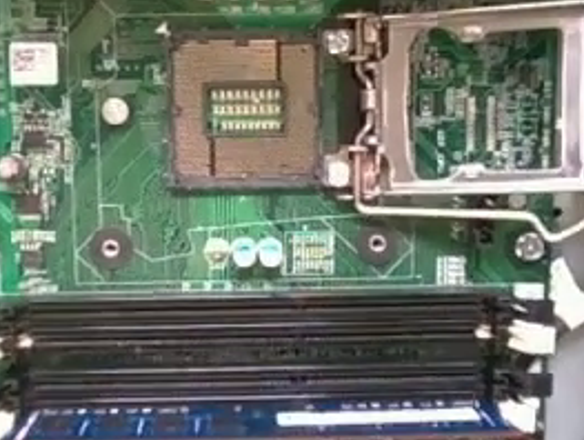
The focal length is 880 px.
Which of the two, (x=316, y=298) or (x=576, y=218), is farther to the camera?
(x=576, y=218)

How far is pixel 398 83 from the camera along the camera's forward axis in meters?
0.241

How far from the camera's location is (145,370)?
243 millimetres

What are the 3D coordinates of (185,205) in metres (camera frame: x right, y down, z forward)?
(-0.030, -0.004, 0.246)

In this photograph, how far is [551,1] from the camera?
0.248 metres

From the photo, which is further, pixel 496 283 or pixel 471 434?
pixel 496 283

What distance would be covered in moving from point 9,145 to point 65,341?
5.7 centimetres

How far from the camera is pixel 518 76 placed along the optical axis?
25.2 centimetres

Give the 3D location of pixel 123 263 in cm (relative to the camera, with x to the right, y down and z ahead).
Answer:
(-4.8, 1.2, 24.6)

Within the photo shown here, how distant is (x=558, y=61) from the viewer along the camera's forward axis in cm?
23.7

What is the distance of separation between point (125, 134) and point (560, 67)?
117 mm

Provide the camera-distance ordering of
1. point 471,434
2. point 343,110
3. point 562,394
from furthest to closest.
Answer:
point 562,394
point 343,110
point 471,434

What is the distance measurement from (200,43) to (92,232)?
6.0 centimetres

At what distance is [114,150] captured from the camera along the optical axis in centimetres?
24.3

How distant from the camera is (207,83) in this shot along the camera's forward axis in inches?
9.57

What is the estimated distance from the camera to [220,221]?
9.75 inches

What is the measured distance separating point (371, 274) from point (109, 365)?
0.079 meters

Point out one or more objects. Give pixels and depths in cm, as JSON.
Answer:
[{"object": "ram", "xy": [258, 423], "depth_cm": 23.4}]
